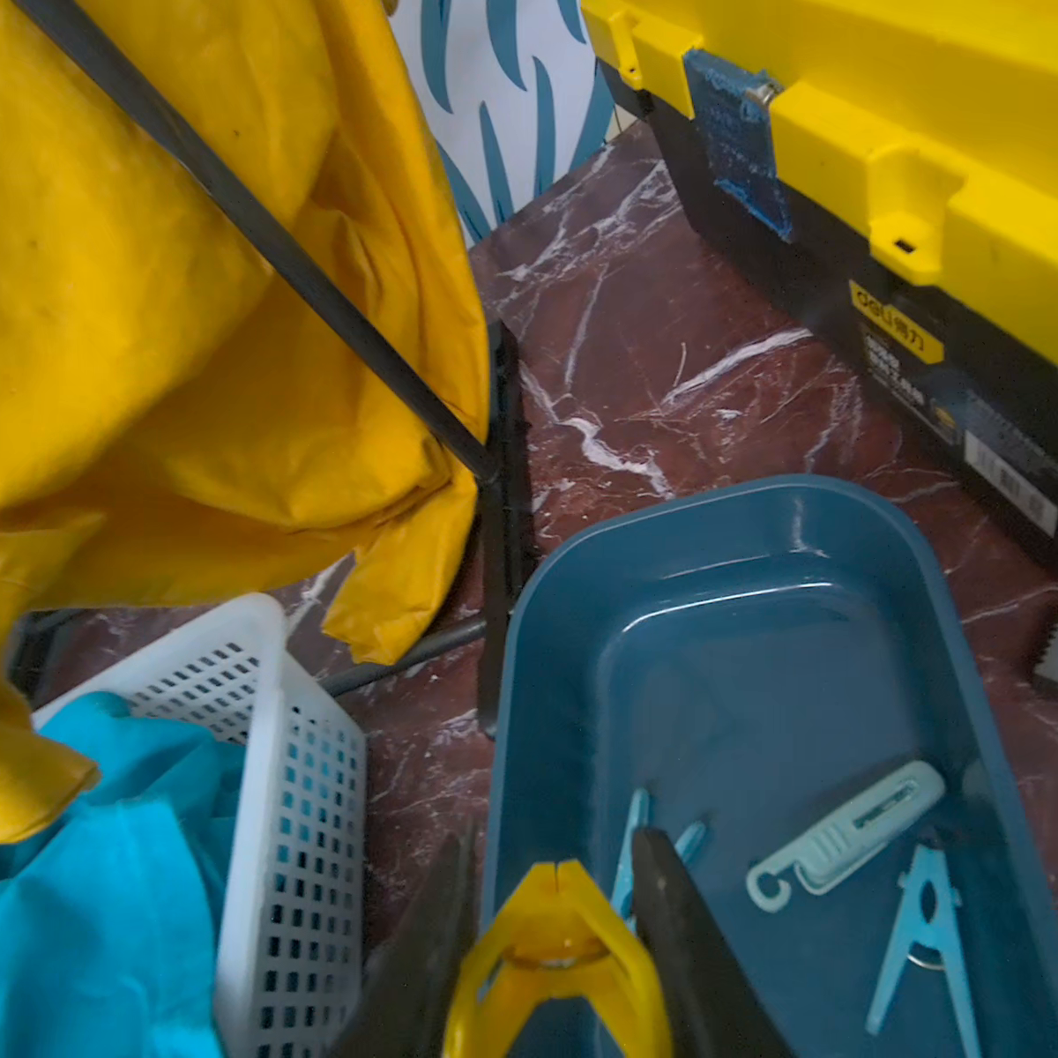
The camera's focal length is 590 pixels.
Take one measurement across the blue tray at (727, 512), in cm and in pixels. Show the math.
True size ≈ 16.6 cm
Edges: (493, 766), (1010, 766)
Size in pixels = 1010 − 493 = 517 px
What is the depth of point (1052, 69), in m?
0.117
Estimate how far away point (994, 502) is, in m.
0.234
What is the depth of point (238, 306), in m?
0.252
